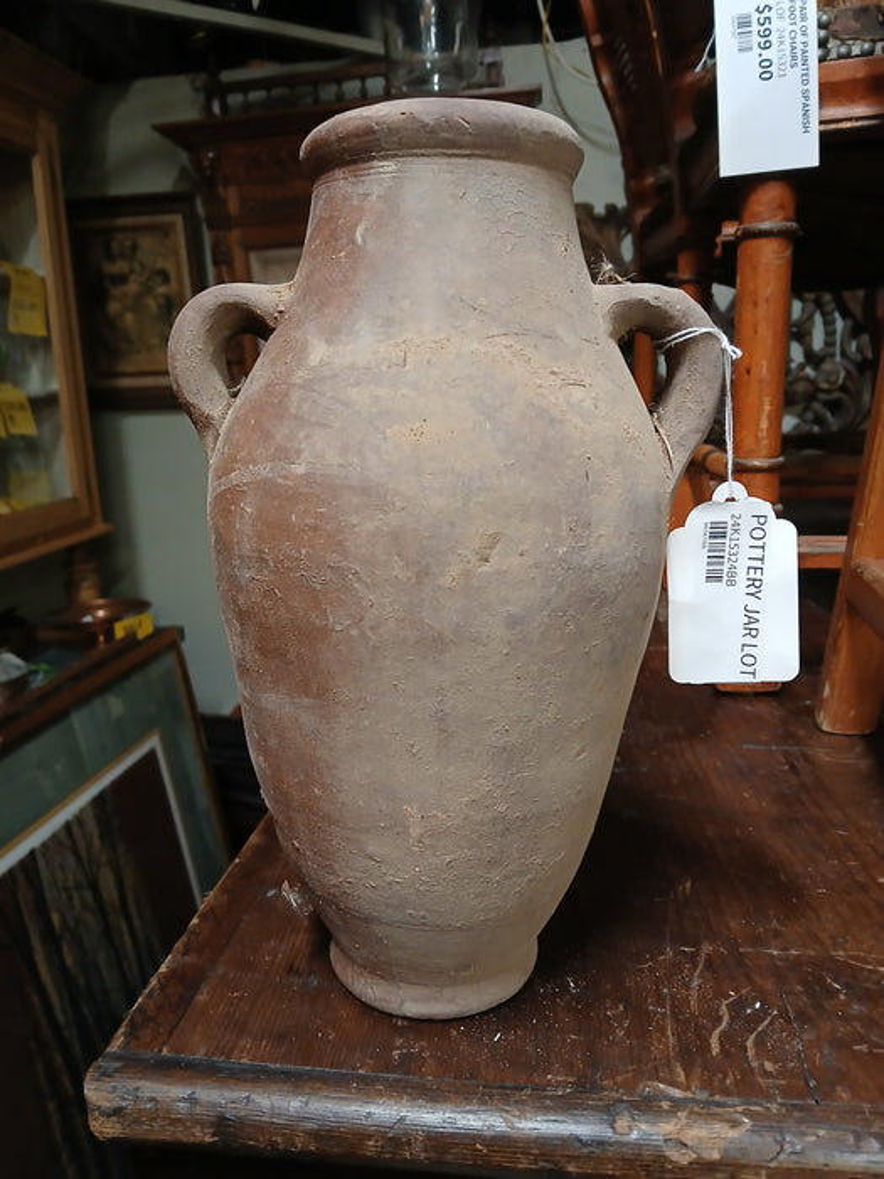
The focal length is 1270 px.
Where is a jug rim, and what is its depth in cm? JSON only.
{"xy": [442, 133], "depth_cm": 42.1}
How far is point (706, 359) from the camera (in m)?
0.46
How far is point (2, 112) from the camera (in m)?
0.88
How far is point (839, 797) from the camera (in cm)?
59.7
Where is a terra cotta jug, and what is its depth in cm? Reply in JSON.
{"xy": [440, 536], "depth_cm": 40.1}
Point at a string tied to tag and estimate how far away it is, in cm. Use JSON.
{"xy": [728, 386], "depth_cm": 49.1}
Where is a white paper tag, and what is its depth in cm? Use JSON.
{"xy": [733, 593], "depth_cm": 53.3}
